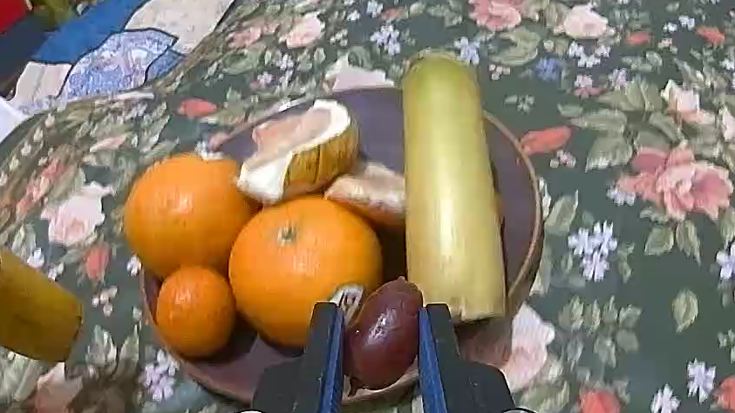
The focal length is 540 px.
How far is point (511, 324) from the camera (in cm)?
20.4
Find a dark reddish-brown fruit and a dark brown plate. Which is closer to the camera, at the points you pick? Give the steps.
Dark reddish-brown fruit: pixel (382, 343), depth ≈ 11.4 cm
Dark brown plate: pixel (232, 375), depth ≈ 20.3 cm
Comparison: 11.4 < 20.3
Closer to the camera: dark reddish-brown fruit
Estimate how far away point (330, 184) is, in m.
0.228
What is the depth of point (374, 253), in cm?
20.6
